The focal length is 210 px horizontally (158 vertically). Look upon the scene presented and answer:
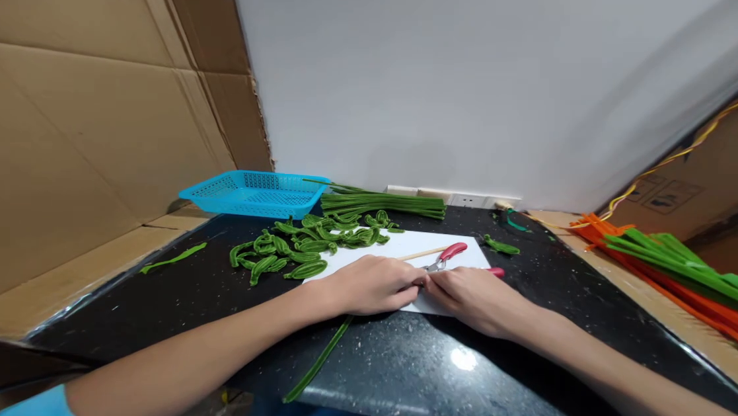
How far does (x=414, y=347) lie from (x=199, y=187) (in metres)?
0.58

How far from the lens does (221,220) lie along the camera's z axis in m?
0.45

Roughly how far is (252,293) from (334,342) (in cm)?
14.3

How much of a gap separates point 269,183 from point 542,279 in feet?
2.16

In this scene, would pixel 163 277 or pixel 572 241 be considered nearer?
pixel 163 277

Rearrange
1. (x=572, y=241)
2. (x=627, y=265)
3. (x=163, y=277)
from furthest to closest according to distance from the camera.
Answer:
(x=572, y=241) → (x=627, y=265) → (x=163, y=277)

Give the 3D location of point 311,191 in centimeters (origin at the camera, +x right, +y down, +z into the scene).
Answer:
(-15.3, -6.0, 55.7)

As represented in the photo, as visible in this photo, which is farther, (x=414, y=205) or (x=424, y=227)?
(x=414, y=205)

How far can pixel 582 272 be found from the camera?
357 mm

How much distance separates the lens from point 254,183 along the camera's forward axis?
1.901 ft

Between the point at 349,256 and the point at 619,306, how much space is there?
411 mm

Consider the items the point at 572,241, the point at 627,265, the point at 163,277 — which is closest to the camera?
the point at 163,277

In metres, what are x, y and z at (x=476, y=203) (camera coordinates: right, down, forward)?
(0.293, -0.015, 0.562)

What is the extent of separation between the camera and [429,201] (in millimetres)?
505

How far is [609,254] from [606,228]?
0.07 m

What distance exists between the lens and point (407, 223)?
1.532ft

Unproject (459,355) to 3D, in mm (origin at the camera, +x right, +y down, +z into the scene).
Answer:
(100, 214, 223)

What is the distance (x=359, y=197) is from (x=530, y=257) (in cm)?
37.6

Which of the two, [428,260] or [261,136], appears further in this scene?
[261,136]

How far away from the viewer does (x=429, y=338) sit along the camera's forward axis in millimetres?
236

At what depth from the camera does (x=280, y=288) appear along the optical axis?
0.30 meters

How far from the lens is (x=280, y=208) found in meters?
0.47

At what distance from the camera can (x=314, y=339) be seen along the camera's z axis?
0.740ft
